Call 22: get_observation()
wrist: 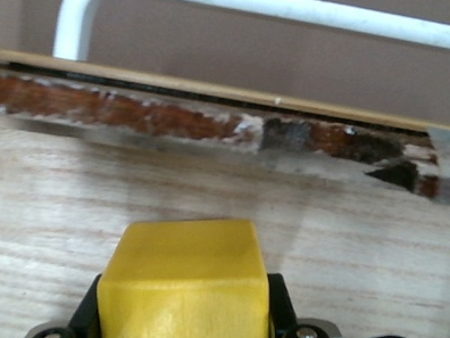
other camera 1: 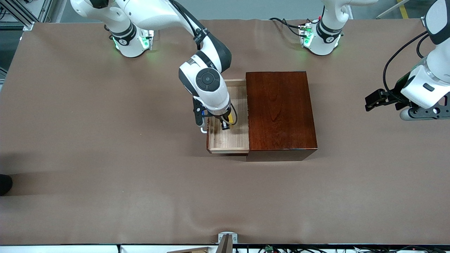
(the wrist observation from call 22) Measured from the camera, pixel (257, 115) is 4 inches away.
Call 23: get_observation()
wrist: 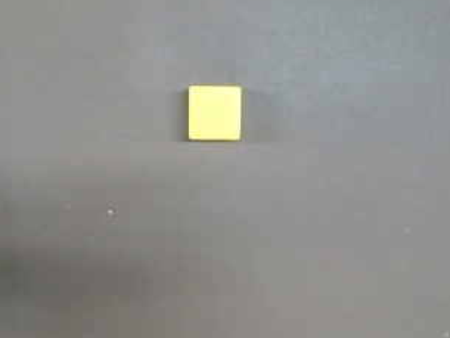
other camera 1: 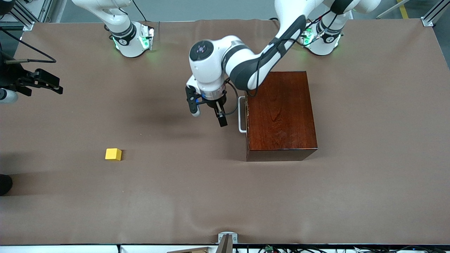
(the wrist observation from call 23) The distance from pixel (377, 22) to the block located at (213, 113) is 7 inches.
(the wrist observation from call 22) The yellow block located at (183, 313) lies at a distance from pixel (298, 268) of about 3 inches.
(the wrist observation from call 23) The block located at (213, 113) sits 22 inches from the camera.
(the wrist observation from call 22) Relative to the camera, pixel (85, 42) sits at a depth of 5 inches.
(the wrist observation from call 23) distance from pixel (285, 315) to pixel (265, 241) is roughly 3 inches
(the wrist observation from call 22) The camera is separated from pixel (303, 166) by 5 inches.
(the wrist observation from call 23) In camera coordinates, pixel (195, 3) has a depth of 23 inches.
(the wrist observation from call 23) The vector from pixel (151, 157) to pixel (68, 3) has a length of 7 inches.
